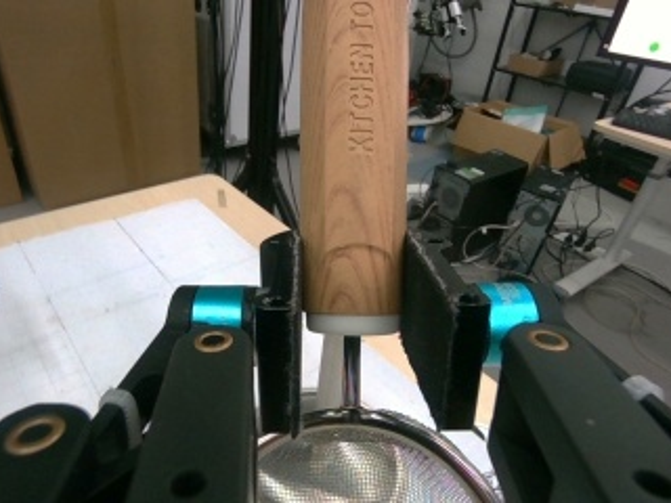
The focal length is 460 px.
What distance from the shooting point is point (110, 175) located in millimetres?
1844

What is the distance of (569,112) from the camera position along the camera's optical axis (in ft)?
9.398

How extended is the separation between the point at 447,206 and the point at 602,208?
1.183 meters

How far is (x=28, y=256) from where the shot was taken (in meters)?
0.554

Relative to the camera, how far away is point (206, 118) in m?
2.156

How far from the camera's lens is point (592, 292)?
177.1cm

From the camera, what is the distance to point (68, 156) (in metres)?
1.692

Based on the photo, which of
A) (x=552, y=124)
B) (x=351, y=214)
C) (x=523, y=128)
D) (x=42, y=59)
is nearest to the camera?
(x=351, y=214)

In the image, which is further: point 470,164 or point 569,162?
point 569,162

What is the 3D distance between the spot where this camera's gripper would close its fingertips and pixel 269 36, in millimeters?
1402

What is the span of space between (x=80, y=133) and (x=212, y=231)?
1377mm

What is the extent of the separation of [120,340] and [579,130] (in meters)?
3.026

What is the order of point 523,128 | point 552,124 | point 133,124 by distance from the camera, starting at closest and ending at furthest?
point 133,124, point 523,128, point 552,124

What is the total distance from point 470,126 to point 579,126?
2.472 ft

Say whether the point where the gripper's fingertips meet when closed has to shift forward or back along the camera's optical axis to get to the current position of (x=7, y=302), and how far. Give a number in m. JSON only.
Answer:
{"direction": "forward", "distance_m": 0.372}

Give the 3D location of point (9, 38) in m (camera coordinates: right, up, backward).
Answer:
(-1.066, 0.697, -1.405)

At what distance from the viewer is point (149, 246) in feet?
1.976

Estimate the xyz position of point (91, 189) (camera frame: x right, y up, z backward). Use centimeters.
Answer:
(-101.3, 25.7, -181.5)

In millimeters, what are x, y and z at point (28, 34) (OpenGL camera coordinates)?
(-1024, 724, -1437)

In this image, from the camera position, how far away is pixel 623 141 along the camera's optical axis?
1.329 meters

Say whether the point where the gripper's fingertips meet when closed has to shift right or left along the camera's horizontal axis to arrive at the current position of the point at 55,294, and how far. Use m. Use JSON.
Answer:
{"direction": "left", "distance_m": 0.326}

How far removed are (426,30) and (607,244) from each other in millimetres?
1597

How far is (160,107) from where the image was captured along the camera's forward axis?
6.118 ft

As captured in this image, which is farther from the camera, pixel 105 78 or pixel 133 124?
pixel 133 124

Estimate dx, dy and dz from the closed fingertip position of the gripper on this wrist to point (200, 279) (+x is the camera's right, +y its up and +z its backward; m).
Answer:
(-0.170, -0.029, -0.445)

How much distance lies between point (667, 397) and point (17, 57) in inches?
90.21

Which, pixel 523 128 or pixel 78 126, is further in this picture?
pixel 523 128
